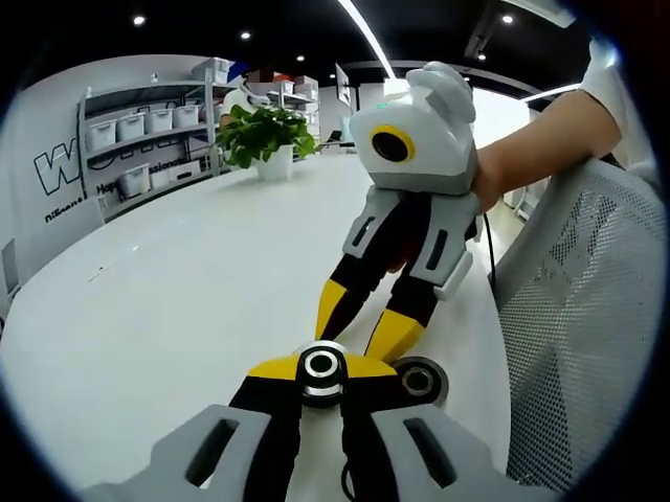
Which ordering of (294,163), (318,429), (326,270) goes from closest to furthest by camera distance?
(318,429)
(326,270)
(294,163)

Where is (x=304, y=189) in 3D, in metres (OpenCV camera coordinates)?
(-0.073, -0.176, 0.583)

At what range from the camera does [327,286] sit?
160mm

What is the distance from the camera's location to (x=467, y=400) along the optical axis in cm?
10.2

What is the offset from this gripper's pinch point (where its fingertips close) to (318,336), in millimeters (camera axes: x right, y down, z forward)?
(-12, -1, 33)

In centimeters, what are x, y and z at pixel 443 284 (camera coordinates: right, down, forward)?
(6.2, 1.7, 11.1)

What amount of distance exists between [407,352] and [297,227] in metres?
0.267

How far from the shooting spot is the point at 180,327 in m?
0.168

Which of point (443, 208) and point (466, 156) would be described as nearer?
point (466, 156)

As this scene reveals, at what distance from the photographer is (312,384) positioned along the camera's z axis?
0.110 metres

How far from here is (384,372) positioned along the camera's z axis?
0.278 ft

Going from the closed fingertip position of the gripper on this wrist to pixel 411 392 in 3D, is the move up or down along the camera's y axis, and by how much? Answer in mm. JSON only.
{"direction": "down", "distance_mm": 19}

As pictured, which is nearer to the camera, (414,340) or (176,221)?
(414,340)

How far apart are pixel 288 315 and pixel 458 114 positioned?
0.200 meters

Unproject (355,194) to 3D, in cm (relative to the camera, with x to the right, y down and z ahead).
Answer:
(5.9, -14.8, 52.6)

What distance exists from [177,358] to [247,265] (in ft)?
0.483

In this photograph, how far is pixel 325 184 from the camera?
0.630 m

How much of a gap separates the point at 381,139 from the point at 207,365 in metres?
0.199

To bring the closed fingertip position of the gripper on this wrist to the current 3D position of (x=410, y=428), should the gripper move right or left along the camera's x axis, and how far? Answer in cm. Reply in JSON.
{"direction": "right", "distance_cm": 2.2}

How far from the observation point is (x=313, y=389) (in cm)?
10.8

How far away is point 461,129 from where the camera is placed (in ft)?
0.339

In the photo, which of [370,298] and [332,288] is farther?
[370,298]

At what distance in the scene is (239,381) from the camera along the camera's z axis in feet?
0.420

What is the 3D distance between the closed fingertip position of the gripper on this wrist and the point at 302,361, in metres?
0.021

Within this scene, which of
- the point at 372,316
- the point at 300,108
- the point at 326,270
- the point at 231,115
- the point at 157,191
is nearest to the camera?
the point at 372,316

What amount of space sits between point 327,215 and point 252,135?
0.479m

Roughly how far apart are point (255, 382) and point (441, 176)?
0.471 ft
